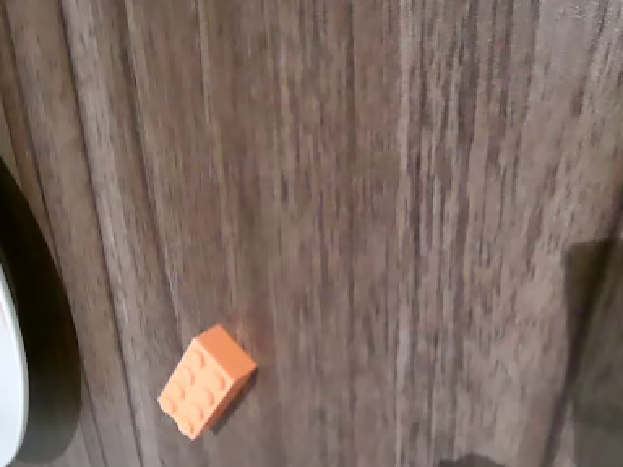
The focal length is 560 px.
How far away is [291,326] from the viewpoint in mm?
149

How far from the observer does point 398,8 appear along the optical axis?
4.44 inches

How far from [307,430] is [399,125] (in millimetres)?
88

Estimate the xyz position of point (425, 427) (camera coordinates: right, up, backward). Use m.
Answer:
(0.028, -0.047, -0.132)

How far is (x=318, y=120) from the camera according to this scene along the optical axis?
0.128 meters

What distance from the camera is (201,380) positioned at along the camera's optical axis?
16.0 centimetres

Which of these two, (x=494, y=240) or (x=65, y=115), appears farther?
(x=65, y=115)

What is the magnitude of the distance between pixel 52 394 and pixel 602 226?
232 mm

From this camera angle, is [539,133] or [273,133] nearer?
[539,133]

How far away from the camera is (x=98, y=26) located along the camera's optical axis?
161 mm

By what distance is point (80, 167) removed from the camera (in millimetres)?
184

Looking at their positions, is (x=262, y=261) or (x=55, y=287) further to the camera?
(x=55, y=287)

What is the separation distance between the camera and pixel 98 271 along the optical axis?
0.195 metres

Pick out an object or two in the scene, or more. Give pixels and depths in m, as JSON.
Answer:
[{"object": "wood table", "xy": [469, 137], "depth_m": 0.111}]

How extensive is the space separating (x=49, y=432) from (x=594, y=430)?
24.1 cm

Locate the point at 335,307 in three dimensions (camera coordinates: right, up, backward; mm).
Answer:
(6, -18, -139)

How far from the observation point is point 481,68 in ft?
0.350

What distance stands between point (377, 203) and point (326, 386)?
53 millimetres
